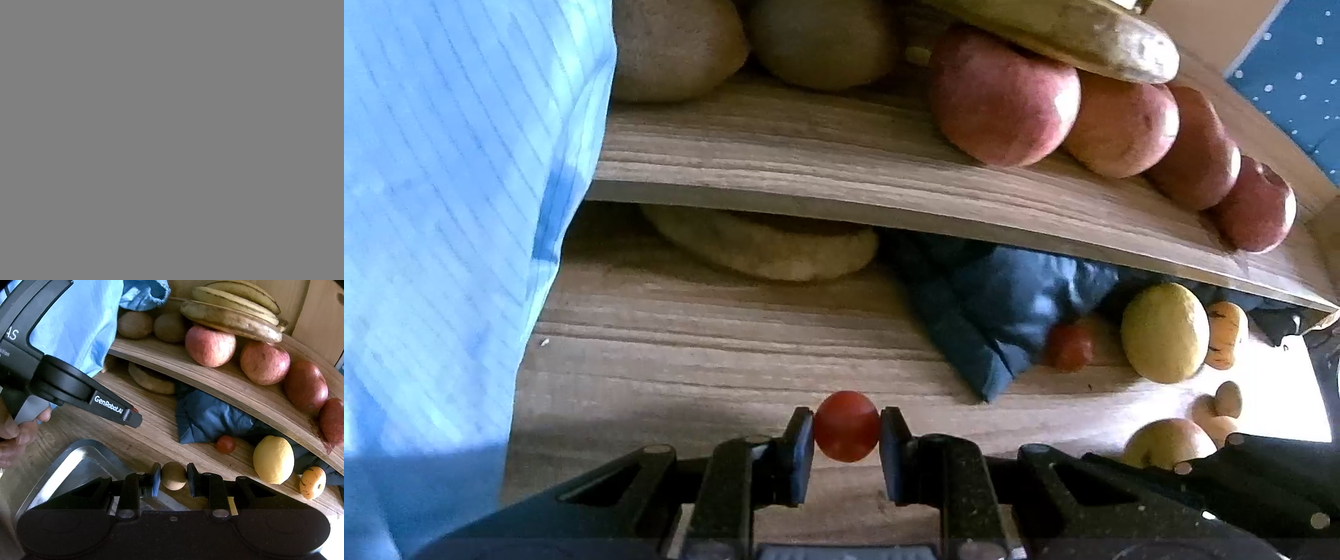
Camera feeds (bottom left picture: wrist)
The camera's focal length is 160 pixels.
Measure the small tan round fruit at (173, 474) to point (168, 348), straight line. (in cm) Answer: 17.9 centimeters
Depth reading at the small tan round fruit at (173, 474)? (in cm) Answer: 13.4 centimeters
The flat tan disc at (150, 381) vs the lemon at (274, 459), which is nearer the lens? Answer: the lemon
